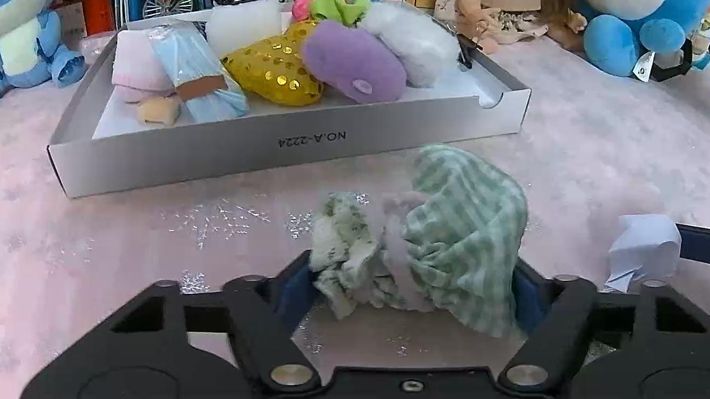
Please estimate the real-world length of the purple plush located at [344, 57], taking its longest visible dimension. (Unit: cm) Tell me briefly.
Roughly 7.2 centimeters at its longest.
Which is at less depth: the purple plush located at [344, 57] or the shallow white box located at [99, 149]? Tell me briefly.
The shallow white box is in front.
